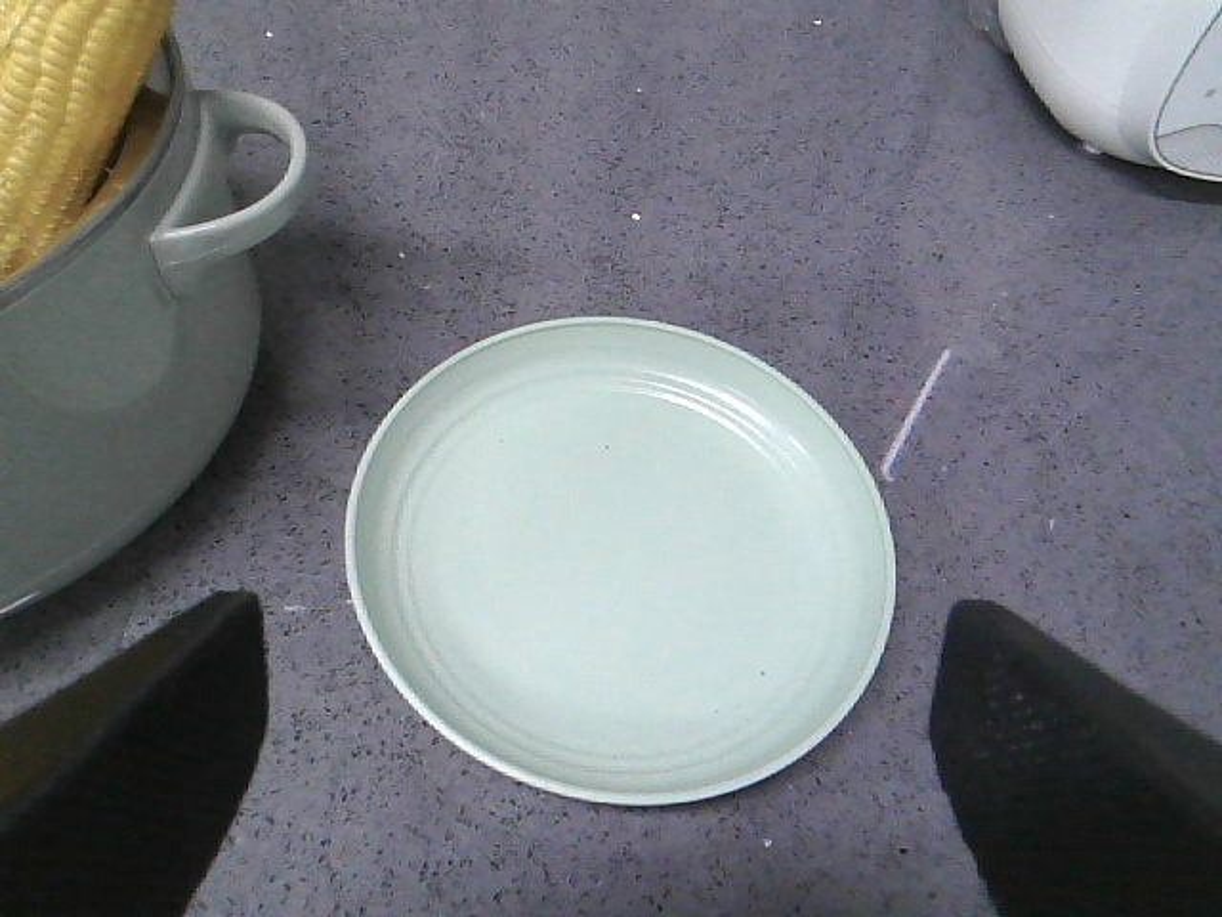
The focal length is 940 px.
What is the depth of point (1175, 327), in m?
0.48
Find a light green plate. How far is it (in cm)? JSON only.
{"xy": [621, 554], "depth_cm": 35.9}
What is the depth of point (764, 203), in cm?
50.4
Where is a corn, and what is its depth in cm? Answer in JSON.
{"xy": [73, 56], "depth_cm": 26.7}
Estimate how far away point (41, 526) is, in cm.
28.3
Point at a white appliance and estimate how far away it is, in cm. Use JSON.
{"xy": [1127, 71], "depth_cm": 50.2}
